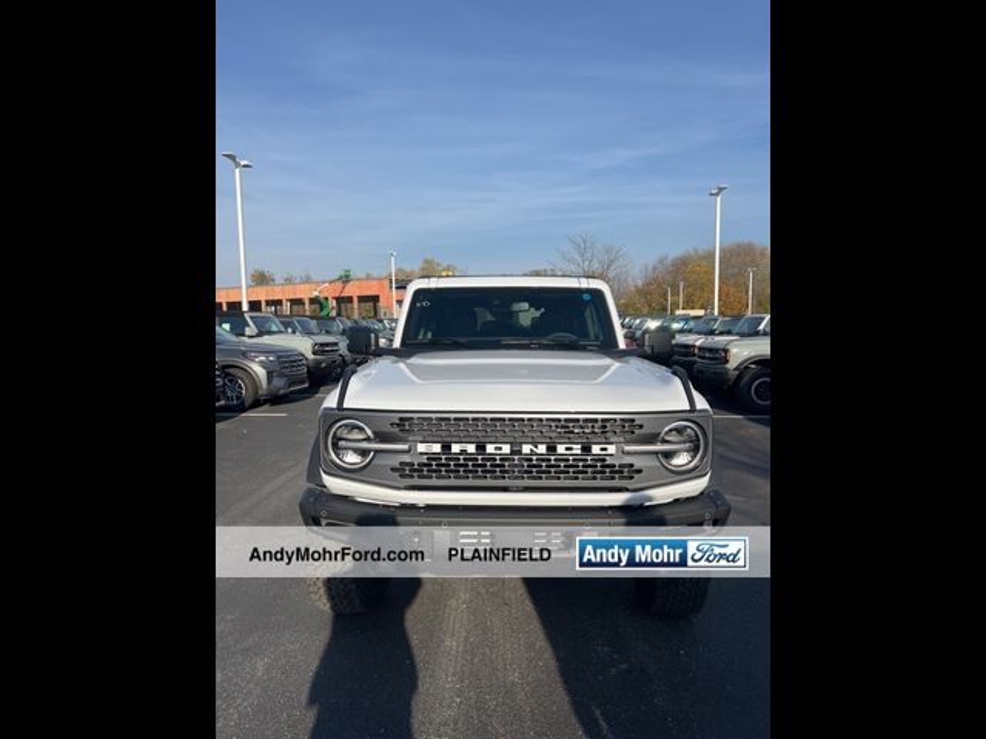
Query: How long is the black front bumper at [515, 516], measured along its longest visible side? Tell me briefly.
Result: Somewhere around 5.7 feet.
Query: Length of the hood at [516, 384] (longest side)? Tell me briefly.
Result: 5.3 feet.
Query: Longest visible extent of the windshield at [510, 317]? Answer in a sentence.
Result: It comes to about 4.4 feet.
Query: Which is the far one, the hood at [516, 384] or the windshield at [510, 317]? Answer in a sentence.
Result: The windshield is further.
